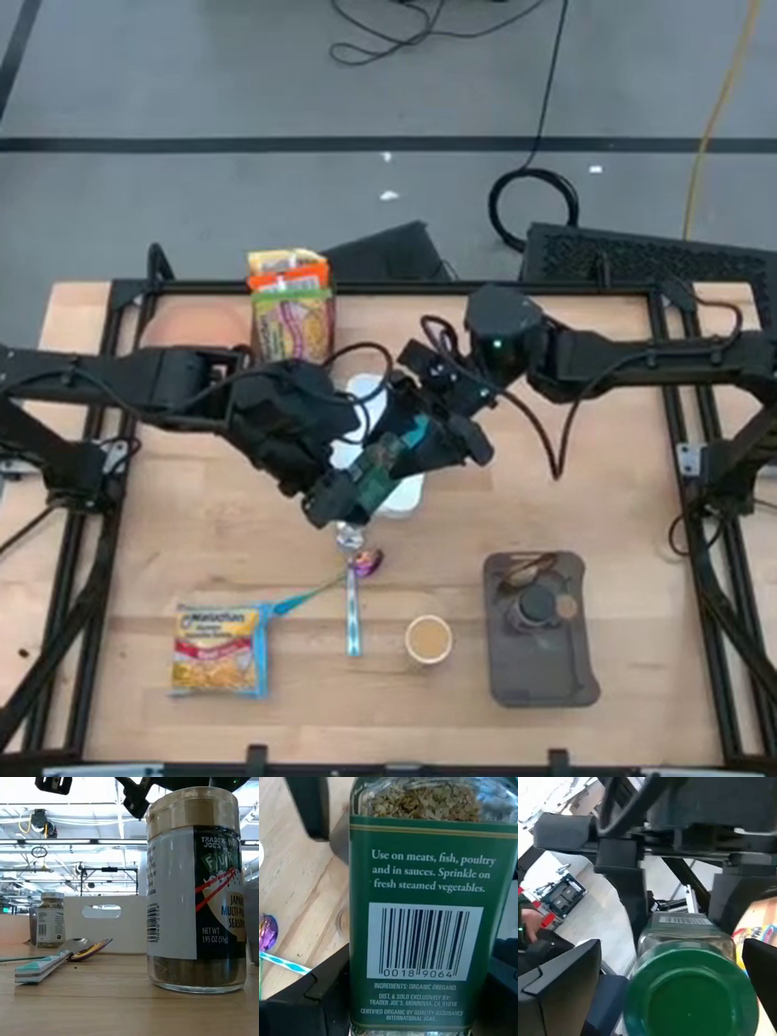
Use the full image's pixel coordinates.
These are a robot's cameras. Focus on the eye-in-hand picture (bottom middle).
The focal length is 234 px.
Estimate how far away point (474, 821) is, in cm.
5.2
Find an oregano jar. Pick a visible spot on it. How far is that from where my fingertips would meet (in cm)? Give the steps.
Where the fingertips would meet: at (402, 949), depth: about 11.0 cm
Oregano jar: at (437, 906), depth: about 5.8 cm
Forward = object depth - fingertip depth = 5.8 - 11.0 = -5.2 cm
Right of the fingertips: about 0.4 cm
Down from the fingertips: about -2.0 cm
Straight-line distance = sqrt(forward^2 + right^2 + down^2) = sqrt((-5.2)^2 + 0.4^2 + (-2.0)^2) = 5.6 cm
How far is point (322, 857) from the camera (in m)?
0.372
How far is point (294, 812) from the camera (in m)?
0.344
